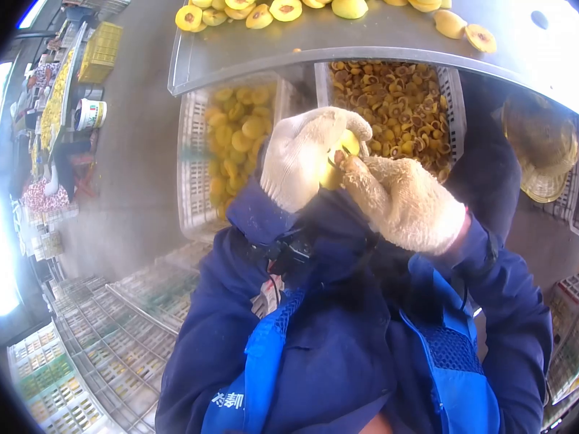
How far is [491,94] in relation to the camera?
1.512 feet

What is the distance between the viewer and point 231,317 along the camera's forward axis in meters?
0.27

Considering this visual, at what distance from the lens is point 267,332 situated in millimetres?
219

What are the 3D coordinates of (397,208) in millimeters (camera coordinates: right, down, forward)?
(97, -7, 183)

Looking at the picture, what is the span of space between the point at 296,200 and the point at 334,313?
6.25 inches

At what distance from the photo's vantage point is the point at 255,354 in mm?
189

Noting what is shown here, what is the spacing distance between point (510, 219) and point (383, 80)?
0.48 meters

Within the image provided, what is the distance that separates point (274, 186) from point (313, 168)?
4.4cm

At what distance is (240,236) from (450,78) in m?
0.58

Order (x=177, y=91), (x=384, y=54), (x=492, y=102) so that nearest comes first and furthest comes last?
(x=384, y=54)
(x=177, y=91)
(x=492, y=102)

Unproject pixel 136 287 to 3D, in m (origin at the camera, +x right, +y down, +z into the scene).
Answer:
(-0.506, 0.230, 0.577)

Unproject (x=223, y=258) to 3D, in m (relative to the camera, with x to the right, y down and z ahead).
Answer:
(-0.086, 0.054, 0.278)

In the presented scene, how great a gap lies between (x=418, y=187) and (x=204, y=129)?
29.75 inches

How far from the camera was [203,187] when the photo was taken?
31.09 inches

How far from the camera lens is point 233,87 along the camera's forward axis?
63.8cm

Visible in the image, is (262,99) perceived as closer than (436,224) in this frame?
No

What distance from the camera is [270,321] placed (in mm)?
237

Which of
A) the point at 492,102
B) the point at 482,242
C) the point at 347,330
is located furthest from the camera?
the point at 492,102

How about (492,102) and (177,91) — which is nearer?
(177,91)

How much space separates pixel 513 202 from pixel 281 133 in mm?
421

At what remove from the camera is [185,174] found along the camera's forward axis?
0.69m

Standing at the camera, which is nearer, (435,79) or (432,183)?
(432,183)

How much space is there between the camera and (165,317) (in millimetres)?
461
